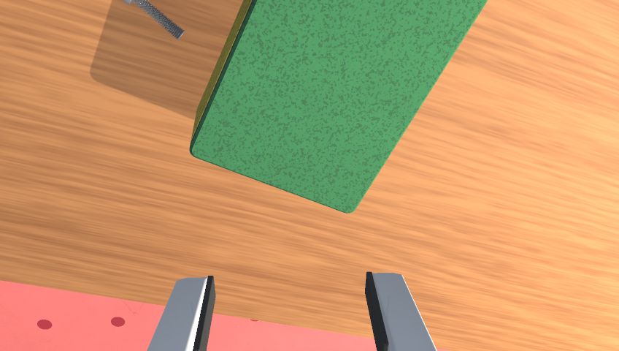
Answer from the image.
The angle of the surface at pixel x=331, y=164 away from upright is 90°.
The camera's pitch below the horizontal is 60°.
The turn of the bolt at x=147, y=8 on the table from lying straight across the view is 44°.
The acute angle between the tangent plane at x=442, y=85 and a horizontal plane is 0°.
